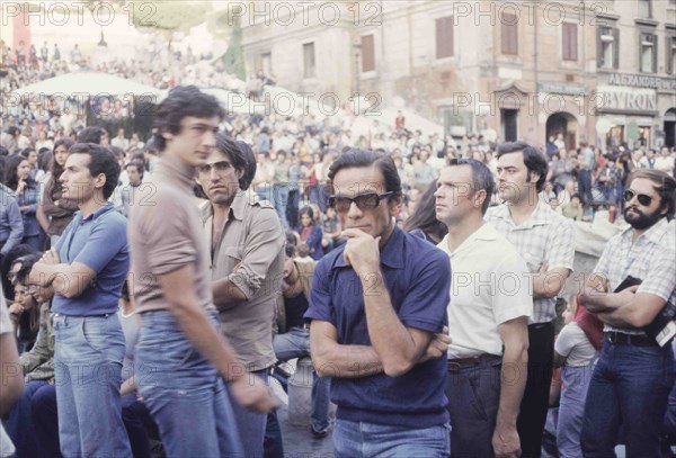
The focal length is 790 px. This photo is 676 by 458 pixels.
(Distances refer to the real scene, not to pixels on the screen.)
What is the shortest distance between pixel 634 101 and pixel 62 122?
25.2 meters

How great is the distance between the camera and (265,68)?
128ft

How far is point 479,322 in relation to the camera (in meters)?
3.44

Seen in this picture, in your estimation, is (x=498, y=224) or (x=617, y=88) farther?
(x=617, y=88)

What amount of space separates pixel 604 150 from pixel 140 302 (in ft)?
107

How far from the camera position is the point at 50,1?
33.6 m

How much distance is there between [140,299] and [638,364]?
8.33 feet

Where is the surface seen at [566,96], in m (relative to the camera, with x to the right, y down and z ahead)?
(9.44, -5.50, 32.66)

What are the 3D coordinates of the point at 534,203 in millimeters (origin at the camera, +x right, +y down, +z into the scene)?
(1082, -143, 4344)

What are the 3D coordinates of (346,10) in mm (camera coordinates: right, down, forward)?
(370, -9582, 34594)

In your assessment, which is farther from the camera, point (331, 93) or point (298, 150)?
point (331, 93)

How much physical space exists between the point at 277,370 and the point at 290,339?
1.74 ft

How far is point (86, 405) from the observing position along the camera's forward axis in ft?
11.6

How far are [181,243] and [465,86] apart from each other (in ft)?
95.2

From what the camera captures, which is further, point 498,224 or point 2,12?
point 2,12

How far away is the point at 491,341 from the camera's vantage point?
3420 mm

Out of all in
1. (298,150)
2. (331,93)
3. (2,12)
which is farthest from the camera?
(331,93)

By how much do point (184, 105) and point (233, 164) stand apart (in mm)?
870

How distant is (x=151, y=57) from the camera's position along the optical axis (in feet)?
98.0

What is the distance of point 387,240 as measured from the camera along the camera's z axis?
2676 millimetres

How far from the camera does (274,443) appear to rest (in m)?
4.13

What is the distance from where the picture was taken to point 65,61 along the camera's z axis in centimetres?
2723

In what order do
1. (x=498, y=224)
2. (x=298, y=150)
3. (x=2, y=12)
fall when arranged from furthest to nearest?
(x=2, y=12) > (x=298, y=150) > (x=498, y=224)
